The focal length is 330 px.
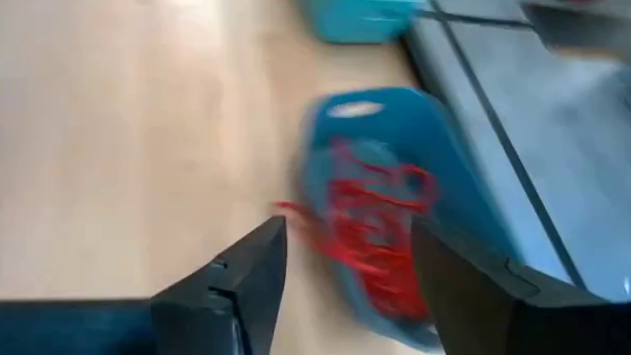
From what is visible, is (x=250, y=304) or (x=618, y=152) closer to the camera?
(x=250, y=304)

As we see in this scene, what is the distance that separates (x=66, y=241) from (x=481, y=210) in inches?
10.58

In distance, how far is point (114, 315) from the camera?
35mm

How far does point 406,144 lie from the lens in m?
0.26

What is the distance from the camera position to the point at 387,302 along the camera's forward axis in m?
0.21

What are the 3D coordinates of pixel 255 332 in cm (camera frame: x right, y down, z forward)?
(-1.3, 3.4, 7.2)

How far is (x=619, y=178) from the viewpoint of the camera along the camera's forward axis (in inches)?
68.86

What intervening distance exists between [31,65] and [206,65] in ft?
0.38

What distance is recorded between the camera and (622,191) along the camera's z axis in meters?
1.71

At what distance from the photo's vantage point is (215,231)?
21.6cm

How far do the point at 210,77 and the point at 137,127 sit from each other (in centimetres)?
6.9

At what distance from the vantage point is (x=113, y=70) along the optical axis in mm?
242

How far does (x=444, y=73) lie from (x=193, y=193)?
259 millimetres

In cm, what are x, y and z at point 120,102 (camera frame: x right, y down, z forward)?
(-13.8, -5.3, 23.4)

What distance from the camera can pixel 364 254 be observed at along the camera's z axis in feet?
0.74

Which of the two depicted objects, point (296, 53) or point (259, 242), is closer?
point (259, 242)

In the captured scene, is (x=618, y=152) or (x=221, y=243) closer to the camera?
(x=221, y=243)
